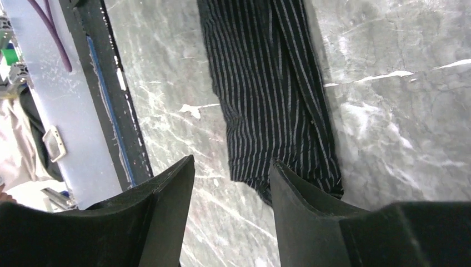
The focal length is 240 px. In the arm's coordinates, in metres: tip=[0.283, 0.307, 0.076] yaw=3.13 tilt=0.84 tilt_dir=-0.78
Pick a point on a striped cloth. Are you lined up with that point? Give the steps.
Striped cloth: pixel (264, 68)
Going straight down, the gripper lands at: (272, 140)
Gap right in the picture ≈ -0.012 m
Gap up in the picture ≈ 0.054 m
Picture right, in the arm's axes = (cos(yaw), sin(yaw)) = (cos(3.13), sin(3.13)) = (-1.000, 0.012)
Picture up, in the arm's axes = (-sin(yaw), cos(yaw)) = (-0.012, -1.000)
Move = gap right × picture right + gap up × picture up = -0.012 × (-1.000, 0.012) + 0.054 × (-0.012, -1.000) = (0.011, -0.054) m
New position = tip + move = (0.283, 0.307) + (0.011, -0.054) = (0.294, 0.253) m
Distance to move = √(0.011² + (-0.054)²) = 0.055 m
Lined up (within 0.02 m)? 0.055 ≥ 0.02, so no
